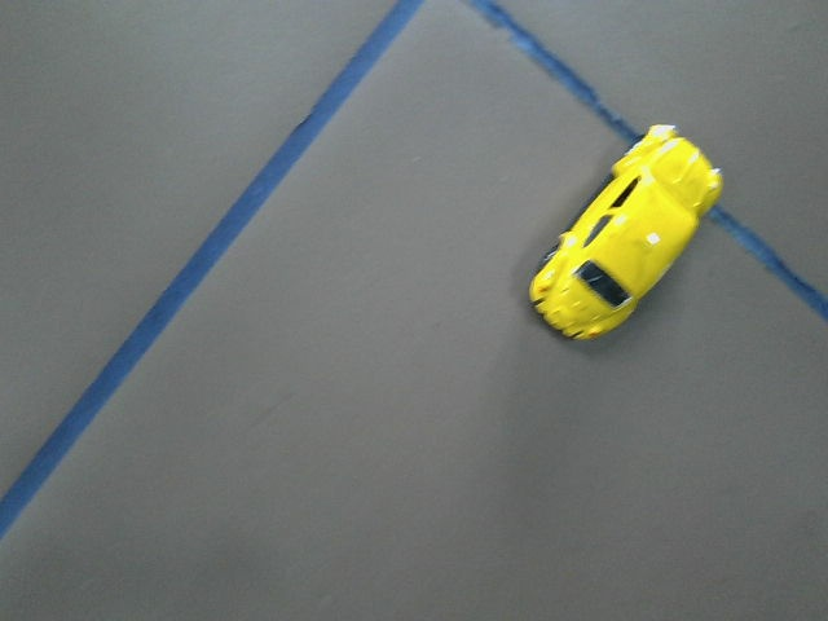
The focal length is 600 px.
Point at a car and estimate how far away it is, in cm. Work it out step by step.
Pixel: (616, 251)
Opposite edges: (556, 329), (695, 145)
Apparent size = √((695 - 556)² + (329 - 145)²) = 231 px
Real size ≈ 10.6 cm
Distance = focal length × real size / apparent size = 600 × 10.6 / 231 = 27.5 cm
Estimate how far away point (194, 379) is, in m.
0.27
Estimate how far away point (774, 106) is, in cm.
31.8
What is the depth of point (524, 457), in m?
0.29
